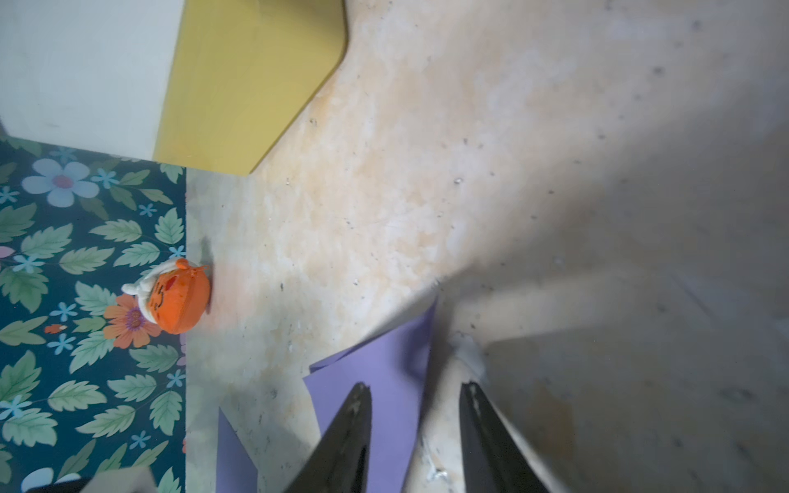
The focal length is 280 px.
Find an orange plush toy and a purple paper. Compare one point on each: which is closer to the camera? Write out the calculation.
Orange plush toy: pixel (174, 290), depth ≈ 36.7 cm
Purple paper: pixel (387, 362), depth ≈ 13.4 cm
Comparison: 13.4 < 36.7
Closer to the camera: purple paper
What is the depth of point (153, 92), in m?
0.169
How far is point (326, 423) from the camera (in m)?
0.173
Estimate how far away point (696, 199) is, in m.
0.066
